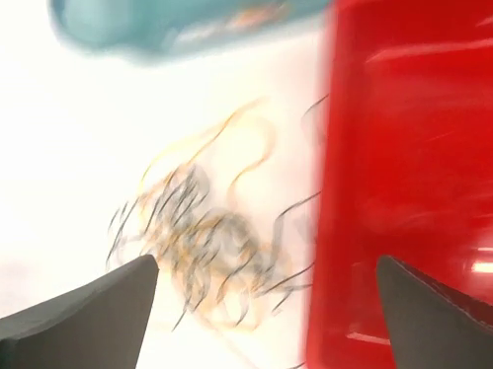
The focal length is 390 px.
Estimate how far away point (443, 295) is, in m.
0.10
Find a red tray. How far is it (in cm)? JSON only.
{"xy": [453, 177], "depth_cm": 30.6}
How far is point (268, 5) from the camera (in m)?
0.34
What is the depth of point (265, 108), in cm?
38.4
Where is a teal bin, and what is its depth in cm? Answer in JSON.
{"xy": [150, 17], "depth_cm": 35.9}
